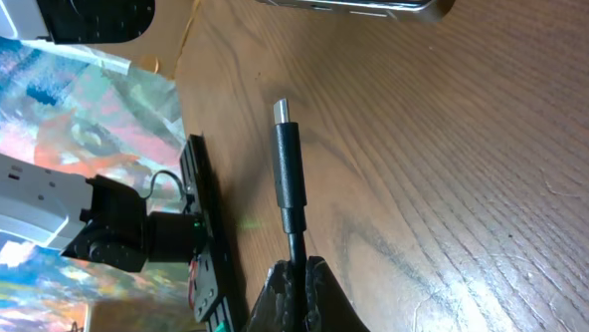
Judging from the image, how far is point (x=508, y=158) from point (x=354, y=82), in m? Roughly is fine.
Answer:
Around 0.14m.
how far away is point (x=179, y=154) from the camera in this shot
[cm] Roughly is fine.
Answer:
102cm.
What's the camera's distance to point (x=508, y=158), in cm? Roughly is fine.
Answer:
Estimated at 16cm.
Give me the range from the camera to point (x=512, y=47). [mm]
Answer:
It's roughly 171mm from the lens.
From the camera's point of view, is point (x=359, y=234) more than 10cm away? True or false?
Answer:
true
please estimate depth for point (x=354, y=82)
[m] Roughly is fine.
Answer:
That's 0.27m.
